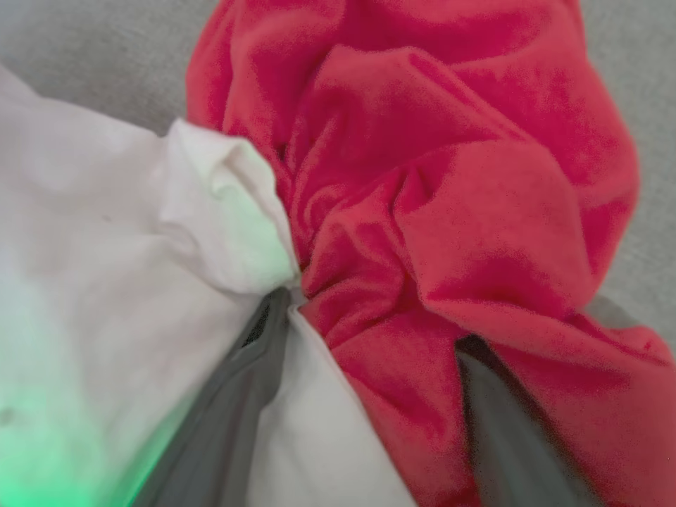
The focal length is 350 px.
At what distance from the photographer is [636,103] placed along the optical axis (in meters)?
0.094

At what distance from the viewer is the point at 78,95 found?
0.113m

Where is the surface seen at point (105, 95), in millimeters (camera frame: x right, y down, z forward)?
(-74, -50, 111)

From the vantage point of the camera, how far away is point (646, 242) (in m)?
0.088

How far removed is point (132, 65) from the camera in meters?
0.111

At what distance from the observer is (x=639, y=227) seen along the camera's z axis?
89 mm

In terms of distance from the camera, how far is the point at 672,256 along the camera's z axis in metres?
0.087

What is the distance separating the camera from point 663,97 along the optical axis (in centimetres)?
9.3

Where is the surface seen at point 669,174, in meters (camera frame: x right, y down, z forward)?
(0.095, -0.023, 0.090)

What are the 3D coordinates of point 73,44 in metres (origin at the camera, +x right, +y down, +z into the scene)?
(-0.089, -0.070, 0.115)

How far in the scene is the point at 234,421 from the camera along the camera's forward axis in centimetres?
6.6

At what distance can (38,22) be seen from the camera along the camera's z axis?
12.0cm
